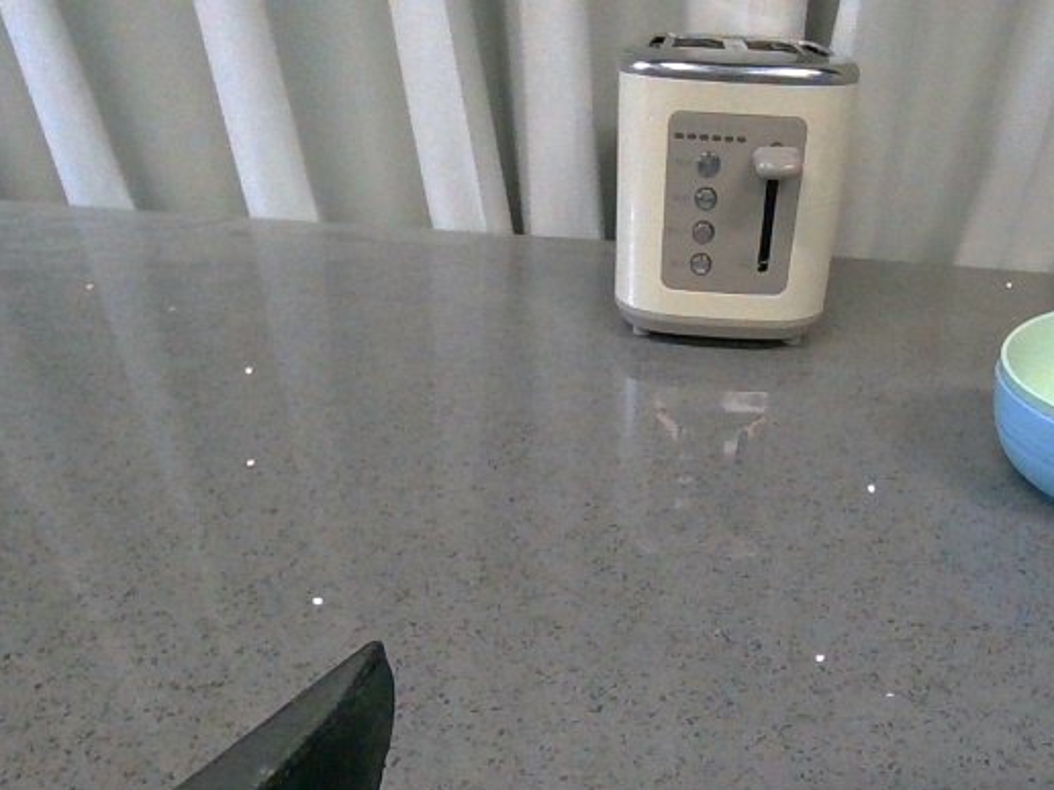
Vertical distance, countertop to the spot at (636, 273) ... 6 centimetres.
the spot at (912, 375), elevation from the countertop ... 0 centimetres.
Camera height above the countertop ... 22 centimetres.
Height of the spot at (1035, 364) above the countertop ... 5 centimetres.
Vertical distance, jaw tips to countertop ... 15 centimetres.
